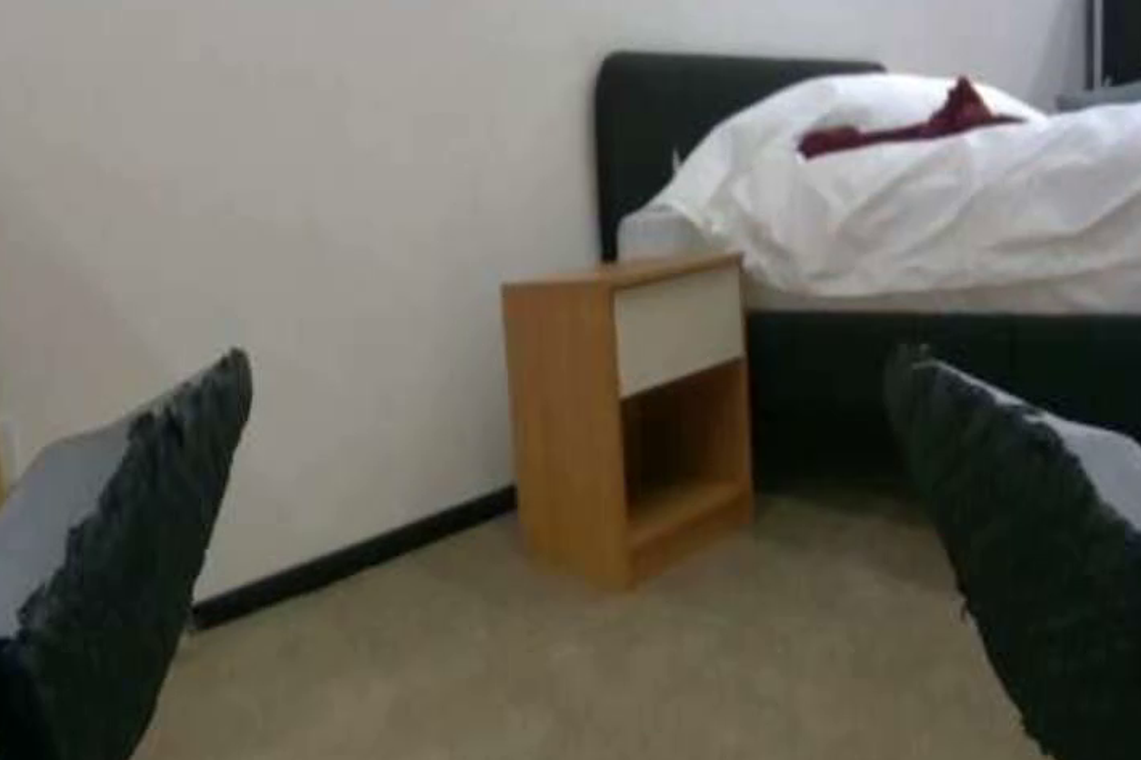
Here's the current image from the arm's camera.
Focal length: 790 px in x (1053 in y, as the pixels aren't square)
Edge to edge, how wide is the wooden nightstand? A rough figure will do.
0.5 m
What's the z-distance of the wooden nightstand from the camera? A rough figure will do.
1.4 m
